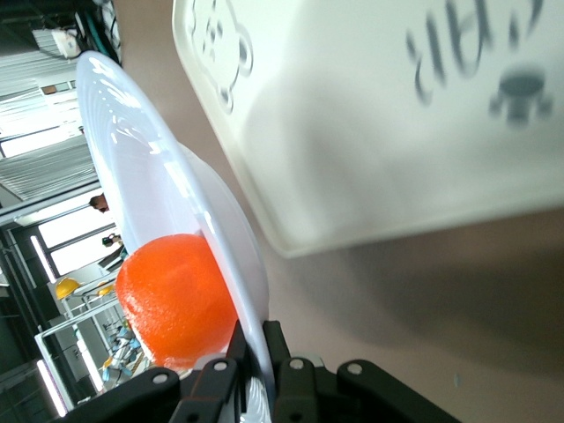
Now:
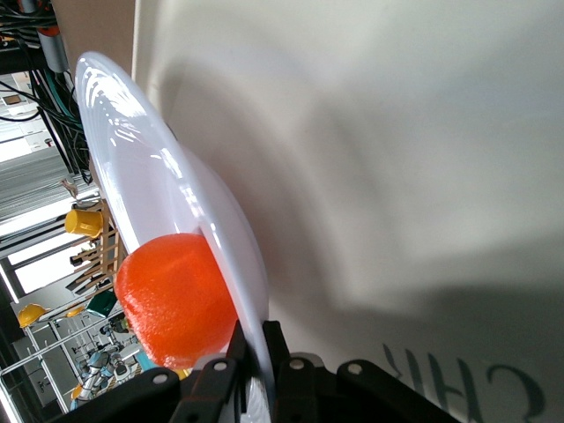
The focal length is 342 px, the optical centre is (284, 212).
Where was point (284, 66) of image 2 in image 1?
out of view
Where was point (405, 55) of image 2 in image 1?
out of view
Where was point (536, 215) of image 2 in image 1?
out of view
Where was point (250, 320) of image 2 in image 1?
moved
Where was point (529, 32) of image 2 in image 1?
out of view
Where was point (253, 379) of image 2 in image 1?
moved
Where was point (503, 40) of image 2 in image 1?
out of view
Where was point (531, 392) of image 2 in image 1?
out of view
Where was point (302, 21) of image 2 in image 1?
out of view
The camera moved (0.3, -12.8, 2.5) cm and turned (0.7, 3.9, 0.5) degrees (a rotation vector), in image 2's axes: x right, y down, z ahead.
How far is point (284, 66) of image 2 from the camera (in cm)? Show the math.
In image 1: out of view, so can't triangulate
Depth by eye ≈ 11.0 cm
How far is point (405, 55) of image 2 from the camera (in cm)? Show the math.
In image 1: out of view, so can't triangulate
Depth by eye ≈ 7.5 cm
